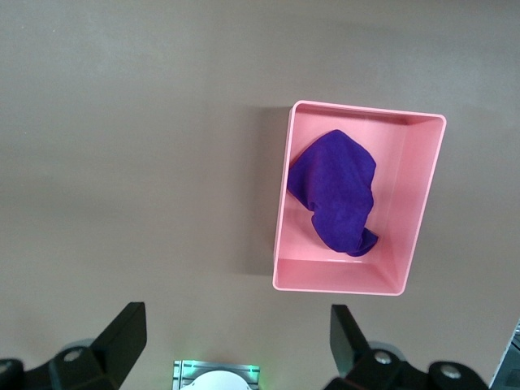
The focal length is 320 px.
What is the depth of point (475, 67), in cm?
55.4
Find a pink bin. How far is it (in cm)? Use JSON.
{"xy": [403, 140], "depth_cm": 58.6}
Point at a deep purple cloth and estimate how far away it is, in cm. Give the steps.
Position in the image: (331, 176)
Opposite edges: (313, 214), (373, 175)
Size in the image = sqrt((373 - 313)^2 + (214 - 175)^2) = 72 px
Actual size: about 13.8 cm
Distance from the camera = focal length * actual size / size in the image = 320 * 13.8 / 72 = 61.3 cm
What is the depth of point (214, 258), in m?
0.64
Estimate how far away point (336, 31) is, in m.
0.53
